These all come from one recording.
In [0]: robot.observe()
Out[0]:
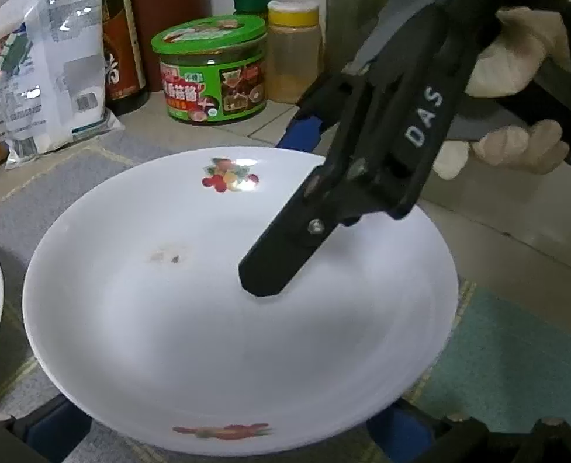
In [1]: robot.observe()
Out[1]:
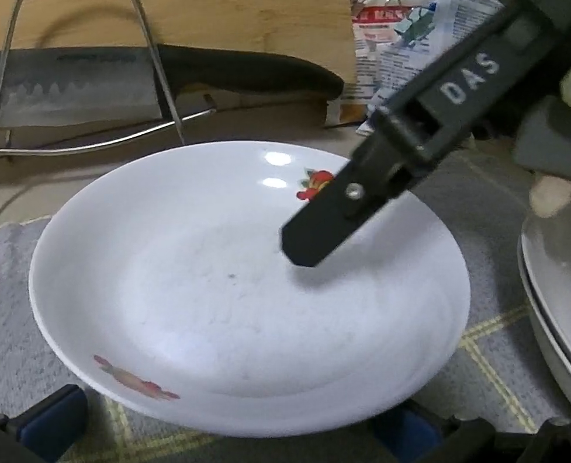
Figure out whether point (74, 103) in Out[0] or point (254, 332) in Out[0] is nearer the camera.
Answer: I'd say point (254, 332) in Out[0].
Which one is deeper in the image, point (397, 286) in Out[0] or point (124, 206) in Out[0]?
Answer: Looks like point (124, 206) in Out[0].
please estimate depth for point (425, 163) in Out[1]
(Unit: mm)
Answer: Somewhere near 102 mm.
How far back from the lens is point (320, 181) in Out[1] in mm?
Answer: Roughly 240 mm from the viewpoint.
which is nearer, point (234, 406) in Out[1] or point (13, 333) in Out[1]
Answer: Point (234, 406) in Out[1], it seems.
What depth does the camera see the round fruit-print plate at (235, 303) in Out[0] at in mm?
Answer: The depth is 180 mm.
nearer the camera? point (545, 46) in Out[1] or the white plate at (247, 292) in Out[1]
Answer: The closer one is point (545, 46) in Out[1].
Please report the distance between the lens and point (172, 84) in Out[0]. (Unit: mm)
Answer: It's roughly 355 mm from the lens.
